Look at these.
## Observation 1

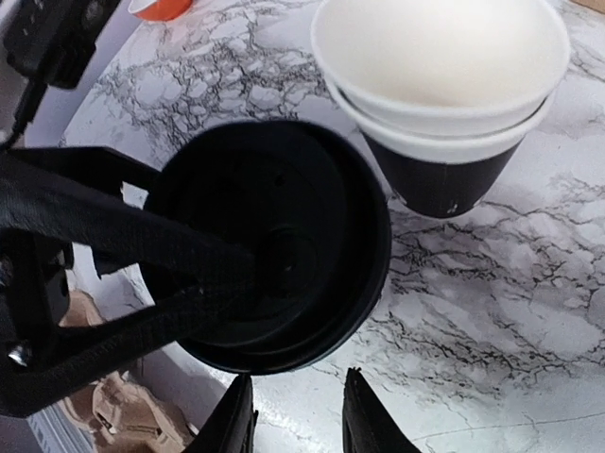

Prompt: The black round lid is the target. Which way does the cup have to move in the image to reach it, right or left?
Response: Left.

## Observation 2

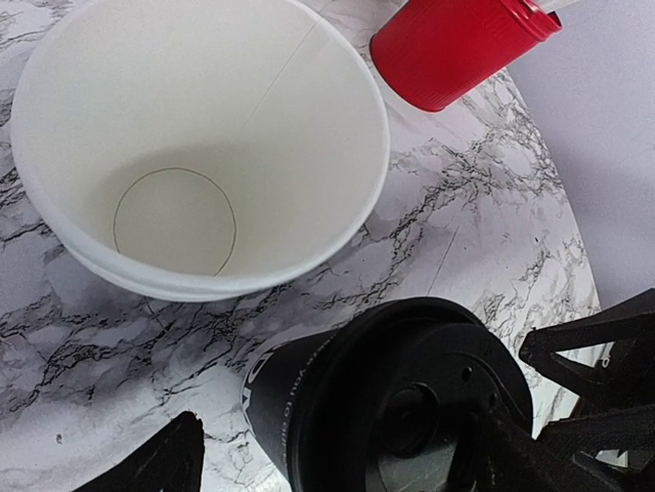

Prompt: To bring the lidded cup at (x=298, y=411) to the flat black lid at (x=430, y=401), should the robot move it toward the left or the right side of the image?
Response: Right.

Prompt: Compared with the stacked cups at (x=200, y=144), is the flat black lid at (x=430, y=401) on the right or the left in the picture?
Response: Right.

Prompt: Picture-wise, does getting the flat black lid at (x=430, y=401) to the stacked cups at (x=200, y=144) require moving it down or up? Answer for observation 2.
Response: Up.

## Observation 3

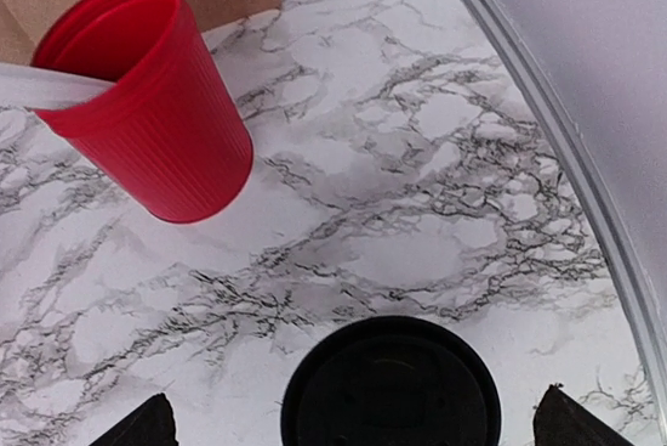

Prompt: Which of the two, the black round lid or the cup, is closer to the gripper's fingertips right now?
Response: The black round lid.

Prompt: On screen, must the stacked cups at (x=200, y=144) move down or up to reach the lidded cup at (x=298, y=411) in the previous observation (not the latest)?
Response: Down.

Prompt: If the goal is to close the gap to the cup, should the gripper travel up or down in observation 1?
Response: Up.

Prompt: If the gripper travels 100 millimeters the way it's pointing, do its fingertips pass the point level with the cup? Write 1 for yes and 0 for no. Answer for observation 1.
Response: 1

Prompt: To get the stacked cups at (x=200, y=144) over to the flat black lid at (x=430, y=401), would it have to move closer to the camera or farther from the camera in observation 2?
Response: Closer.

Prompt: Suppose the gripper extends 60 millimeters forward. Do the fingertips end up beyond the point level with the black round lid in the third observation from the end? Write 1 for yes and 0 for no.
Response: 1

